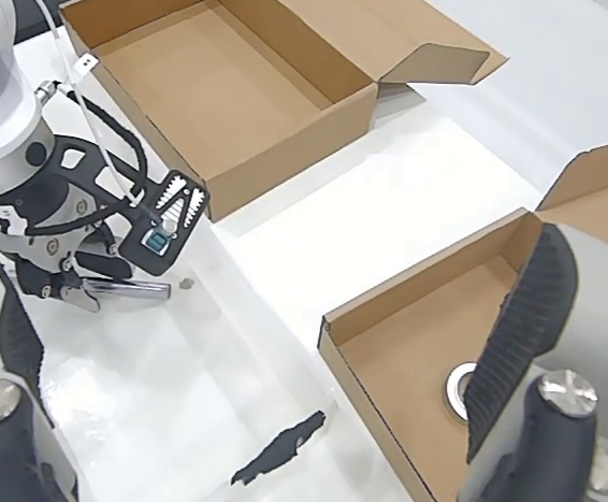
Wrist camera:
Question: Which sits further from the lens, the spot at (68, 315) or the black jagged strip at (279, 448)?
Options: the black jagged strip at (279, 448) | the spot at (68, 315)
Answer: the spot at (68, 315)

Question: Tell me the distance from the viewpoint to the spot at (577, 483).
Options: 7.2 cm | 4.7 cm
Answer: 7.2 cm

Question: Quick one: depth of the spot at (347, 447)?
Options: 41.1 cm | 65.9 cm
Answer: 41.1 cm

Question: What depth does the camera see the spot at (298, 182) at?
Options: 33.8 cm | 53.0 cm
Answer: 53.0 cm

Question: How far apart, point to point, are the spot at (298, 182) and the spot at (347, 447)?
Options: 38.9 cm | 25.2 cm
Answer: 25.2 cm

Question: I want to know how far the black jagged strip at (279, 448) is from the spot at (214, 226).
Options: 40.1 cm | 23.2 cm | 13.4 cm
Answer: 23.2 cm

